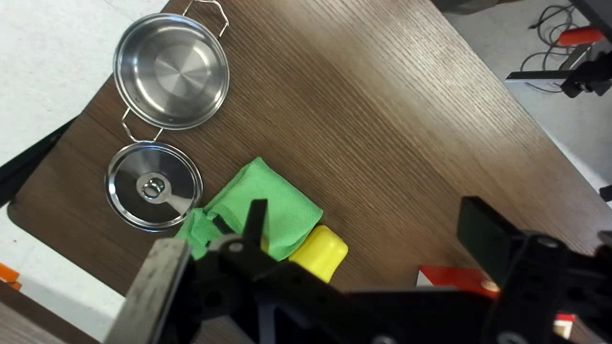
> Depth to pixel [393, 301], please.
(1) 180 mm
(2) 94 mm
(2)
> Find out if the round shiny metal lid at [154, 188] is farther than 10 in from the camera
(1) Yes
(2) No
(1)
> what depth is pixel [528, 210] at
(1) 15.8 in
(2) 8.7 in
(1)
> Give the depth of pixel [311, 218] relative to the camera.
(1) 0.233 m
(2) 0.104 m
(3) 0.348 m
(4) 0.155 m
(3)
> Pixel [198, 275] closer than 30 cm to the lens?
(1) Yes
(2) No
(1)
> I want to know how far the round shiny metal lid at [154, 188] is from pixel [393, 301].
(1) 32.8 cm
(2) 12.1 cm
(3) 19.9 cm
(1)
